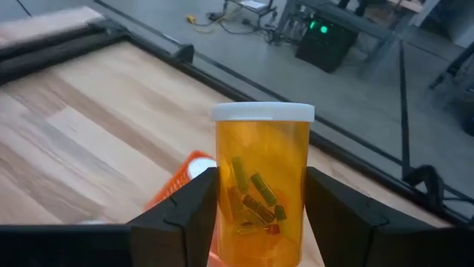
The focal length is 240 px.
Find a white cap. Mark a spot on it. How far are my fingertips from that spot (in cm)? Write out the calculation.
Where the fingertips would meet: pixel (261, 175), depth ≈ 10.9 cm
White cap: pixel (282, 111), depth ≈ 8.7 cm
Forward = object depth - fingertip depth = 8.7 - 10.9 = -2.2 cm
Right of the fingertips ≈ 0.5 cm
Down from the fingertips ≈ -2.7 cm
Total distance = √(forward² + right² + down²) = √((-2.2)² + 0.5² + (-2.7)²) = 3.5 cm
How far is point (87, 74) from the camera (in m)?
0.468
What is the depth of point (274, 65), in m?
2.471
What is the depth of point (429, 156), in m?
2.040
